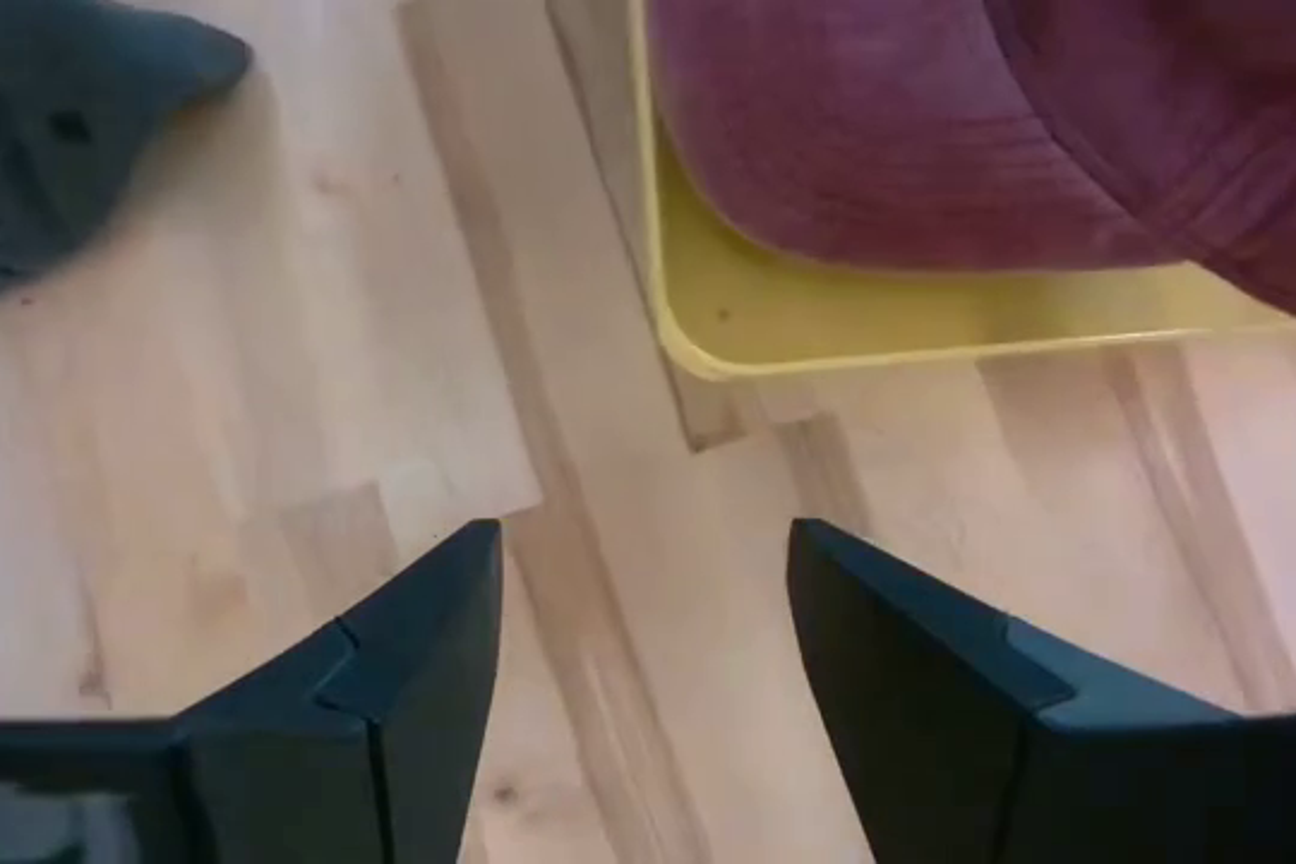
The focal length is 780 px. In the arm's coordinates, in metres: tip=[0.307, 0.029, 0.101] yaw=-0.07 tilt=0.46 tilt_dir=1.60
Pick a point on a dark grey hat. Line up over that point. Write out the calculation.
Dark grey hat: at (1, 99)
Where the gripper would land: (643, 538)
Offset right in the image ≈ -0.161 m
Offset up in the image ≈ 0.111 m
Image right, in the arm's axes = (cos(yaw), sin(yaw)) = (cos(-0.07), sin(-0.07)) = (0.998, -0.070)
Image up, in the arm's axes = (-sin(yaw), cos(yaw)) = (0.070, 0.998)
Move = offset right × image right + offset up × image up = -0.161 × (0.998, -0.070) + 0.111 × (0.070, 0.998) = (-0.153, 0.122) m
Target = tip + move = (0.307, 0.029) + (-0.153, 0.122) = (0.154, 0.151) m
Length of the move = √((-0.153)² + 0.122²) = 0.196 m
Lined up before moving (within 0.02 m)? 0.196 ≥ 0.02, so no
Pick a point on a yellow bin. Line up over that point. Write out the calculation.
Yellow bin: at (764, 313)
Where the gripper would land: (643, 538)
Offset right in the image ≈ 0.036 m
Offset up in the image ≈ 0.065 m
Image right, in the arm's axes = (cos(yaw), sin(yaw)) = (cos(-0.07), sin(-0.07)) = (0.998, -0.070)
Image up, in the arm's axes = (-sin(yaw), cos(yaw)) = (0.070, 0.998)
Move = offset right × image right + offset up × image up = 0.036 × (0.998, -0.070) + 0.065 × (0.070, 0.998) = (0.040, 0.062) m
Target = tip + move = (0.307, 0.029) + (0.040, 0.062) = (0.347, 0.091) m
Length of the move = √(0.040² + 0.062²) = 0.074 m
Lined up before moving (within 0.02 m)? 0.074 ≥ 0.02, so no
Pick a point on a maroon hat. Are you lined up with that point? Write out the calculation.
Maroon hat: at (913, 133)
Where the gripper would land: (643, 538)
Offset right in the image ≈ 0.062 m
Offset up in the image ≈ 0.095 m
Image right, in the arm's axes = (cos(yaw), sin(yaw)) = (cos(-0.07), sin(-0.07)) = (0.998, -0.070)
Image up, in the arm's axes = (-sin(yaw), cos(yaw)) = (0.070, 0.998)
Move = offset right × image right + offset up × image up = 0.062 × (0.998, -0.070) + 0.095 × (0.070, 0.998) = (0.069, 0.090) m
Target = tip + move = (0.307, 0.029) + (0.069, 0.090) = (0.376, 0.119) m
Length of the move = √(0.069² + 0.090²) = 0.113 m
Lined up (within 0.02 m)? 0.113 ≥ 0.02, so no
